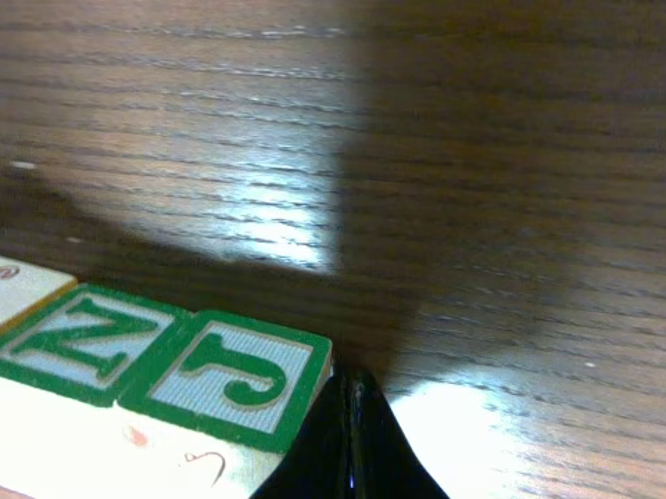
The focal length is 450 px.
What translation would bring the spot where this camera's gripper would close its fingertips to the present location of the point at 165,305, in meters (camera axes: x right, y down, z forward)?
(-0.037, -0.023, 0.001)

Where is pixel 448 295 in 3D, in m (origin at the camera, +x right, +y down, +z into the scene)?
(0.021, 0.008, 0.082)

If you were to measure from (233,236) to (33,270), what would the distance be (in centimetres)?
4.9

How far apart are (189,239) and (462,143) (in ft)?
0.18

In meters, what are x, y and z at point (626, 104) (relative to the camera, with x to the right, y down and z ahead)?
(0.042, -0.021, 0.063)

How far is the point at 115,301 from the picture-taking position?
0.315 feet

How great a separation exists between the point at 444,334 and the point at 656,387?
0.126 feet

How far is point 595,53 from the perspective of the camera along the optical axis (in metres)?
0.06

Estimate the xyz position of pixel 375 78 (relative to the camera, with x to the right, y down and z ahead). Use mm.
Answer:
(7, -26, 69)

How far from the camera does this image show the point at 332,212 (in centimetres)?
8.0

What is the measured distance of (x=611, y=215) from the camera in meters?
0.07

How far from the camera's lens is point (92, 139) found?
86 mm

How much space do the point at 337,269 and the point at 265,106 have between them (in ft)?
0.10

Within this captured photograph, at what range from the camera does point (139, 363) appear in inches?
3.18

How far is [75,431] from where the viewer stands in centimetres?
7.6

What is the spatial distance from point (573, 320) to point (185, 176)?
75 mm

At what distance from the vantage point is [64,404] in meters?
0.07

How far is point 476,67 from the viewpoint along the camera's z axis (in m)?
0.07

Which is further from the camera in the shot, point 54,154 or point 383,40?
point 54,154

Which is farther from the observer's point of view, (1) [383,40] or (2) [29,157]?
(2) [29,157]

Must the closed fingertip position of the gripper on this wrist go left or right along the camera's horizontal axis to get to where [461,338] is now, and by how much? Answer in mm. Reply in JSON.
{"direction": "right", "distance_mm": 23}

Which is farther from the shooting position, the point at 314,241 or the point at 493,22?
the point at 314,241

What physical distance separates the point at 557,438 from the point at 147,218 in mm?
93

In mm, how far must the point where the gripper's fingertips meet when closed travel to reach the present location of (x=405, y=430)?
15
